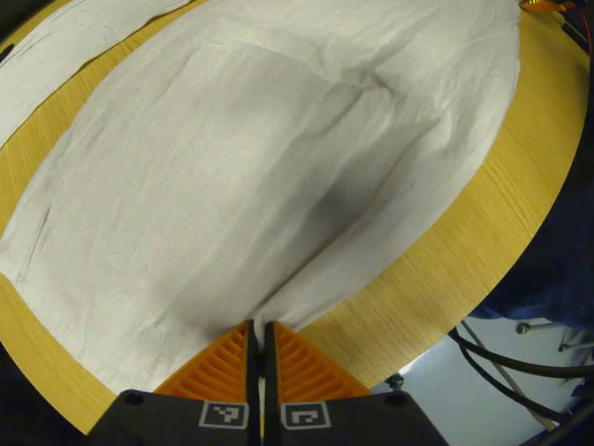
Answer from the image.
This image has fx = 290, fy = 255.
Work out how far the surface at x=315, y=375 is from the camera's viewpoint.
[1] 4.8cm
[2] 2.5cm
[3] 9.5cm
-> [3] 9.5cm
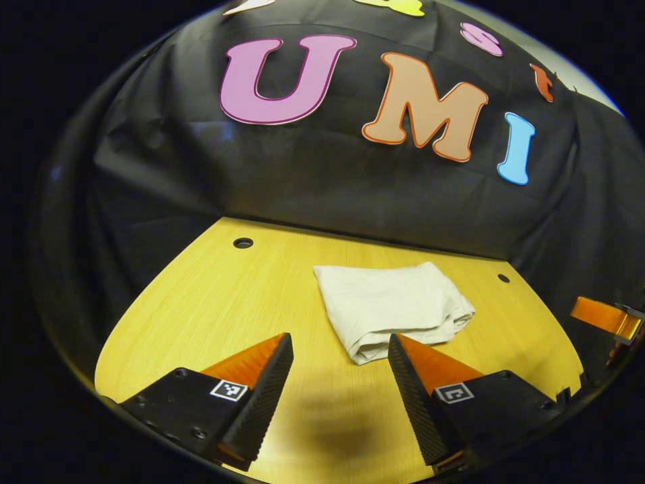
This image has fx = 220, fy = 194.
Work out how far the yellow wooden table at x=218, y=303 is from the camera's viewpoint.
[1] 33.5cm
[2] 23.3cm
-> [1] 33.5cm
